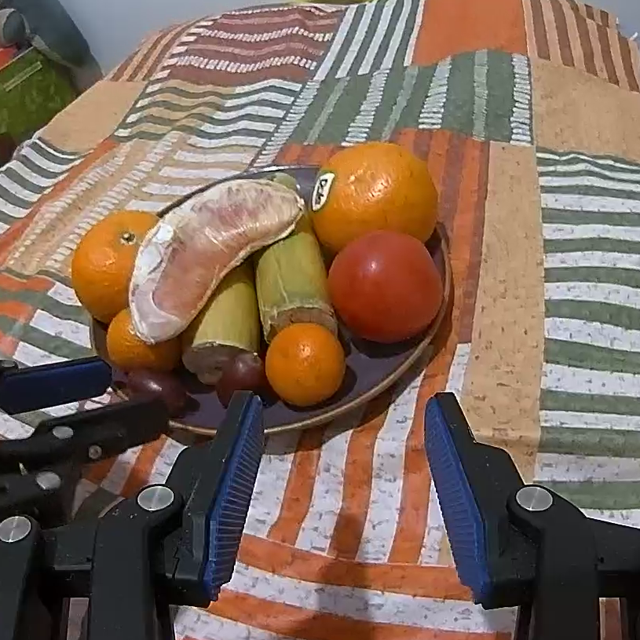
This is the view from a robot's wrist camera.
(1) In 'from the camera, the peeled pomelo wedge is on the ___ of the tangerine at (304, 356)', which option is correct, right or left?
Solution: Left.
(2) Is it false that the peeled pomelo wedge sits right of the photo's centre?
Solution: Yes.
